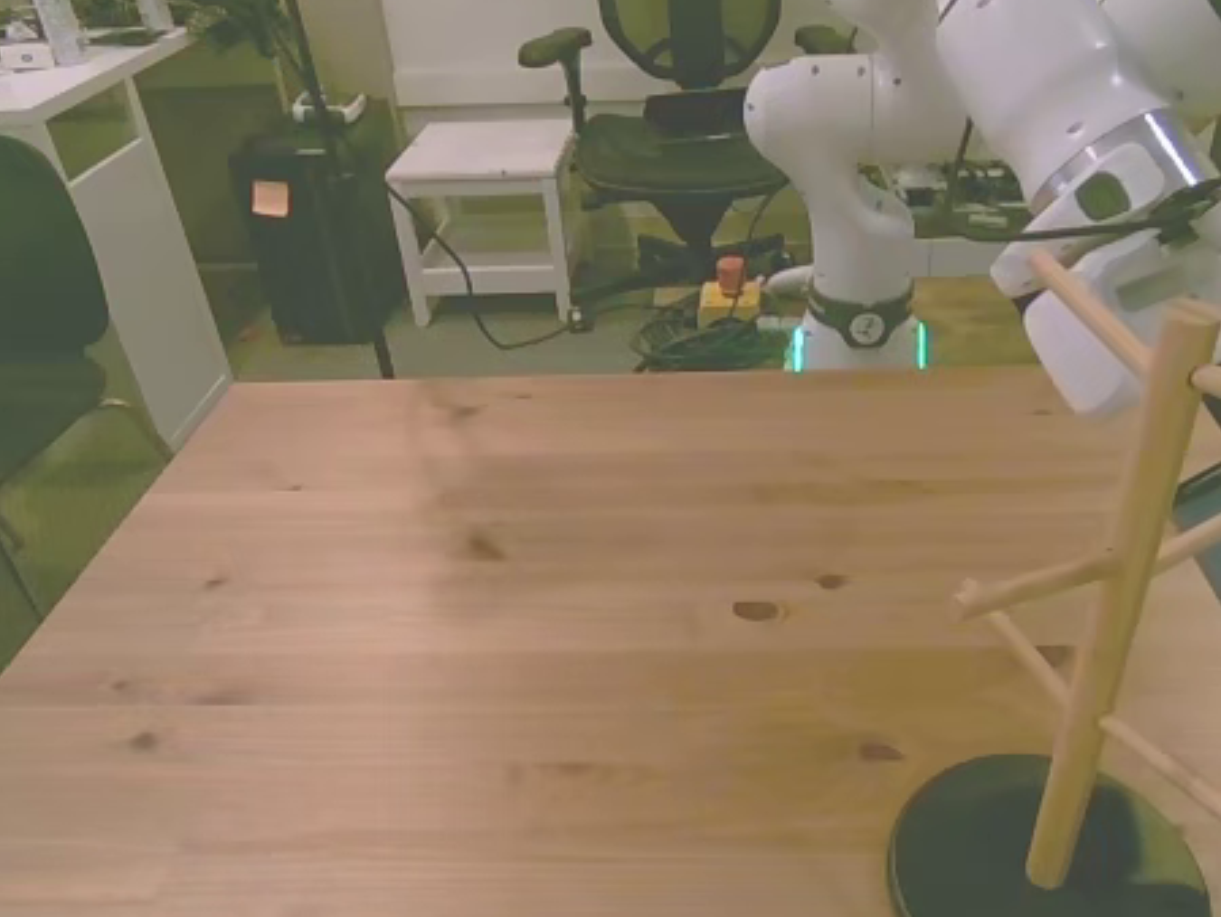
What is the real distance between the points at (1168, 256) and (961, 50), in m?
0.16
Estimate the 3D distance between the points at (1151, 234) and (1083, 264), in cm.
5.1
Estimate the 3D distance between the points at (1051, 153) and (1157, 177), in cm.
5.5
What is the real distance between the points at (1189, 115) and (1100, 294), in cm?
17.2
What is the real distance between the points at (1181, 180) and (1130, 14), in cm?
11.8
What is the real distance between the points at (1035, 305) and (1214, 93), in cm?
17.9
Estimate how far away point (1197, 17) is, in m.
0.55
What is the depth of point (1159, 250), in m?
0.54
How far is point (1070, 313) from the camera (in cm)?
50.5
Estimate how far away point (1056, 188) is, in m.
0.56
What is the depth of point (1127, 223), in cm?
53.6
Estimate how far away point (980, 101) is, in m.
0.58
